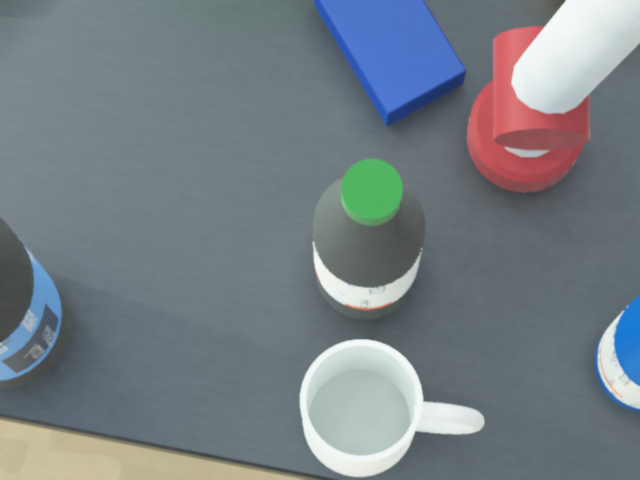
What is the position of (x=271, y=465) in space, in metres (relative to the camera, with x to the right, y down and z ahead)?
(-0.028, 0.132, 1.229)

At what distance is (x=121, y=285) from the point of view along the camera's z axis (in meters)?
1.250

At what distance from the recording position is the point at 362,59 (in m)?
1.242

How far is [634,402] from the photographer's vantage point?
1.202m

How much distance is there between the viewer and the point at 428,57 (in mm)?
1242

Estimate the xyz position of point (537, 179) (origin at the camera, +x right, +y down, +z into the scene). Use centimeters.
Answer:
(12.7, -3.5, 122.7)

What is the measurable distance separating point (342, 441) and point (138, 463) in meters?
0.677

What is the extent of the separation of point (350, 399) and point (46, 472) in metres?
0.704

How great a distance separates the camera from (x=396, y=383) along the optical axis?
4.021 feet

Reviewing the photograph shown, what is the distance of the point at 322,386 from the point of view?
4.047ft

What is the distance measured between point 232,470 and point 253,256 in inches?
25.71

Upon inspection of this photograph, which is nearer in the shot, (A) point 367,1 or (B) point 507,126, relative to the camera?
(B) point 507,126

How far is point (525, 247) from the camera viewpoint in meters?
1.252

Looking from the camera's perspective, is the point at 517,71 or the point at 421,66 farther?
the point at 421,66

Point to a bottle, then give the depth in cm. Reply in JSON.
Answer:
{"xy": [367, 240], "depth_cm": 107.2}

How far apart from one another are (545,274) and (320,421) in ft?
0.526

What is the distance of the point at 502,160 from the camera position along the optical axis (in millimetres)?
1226
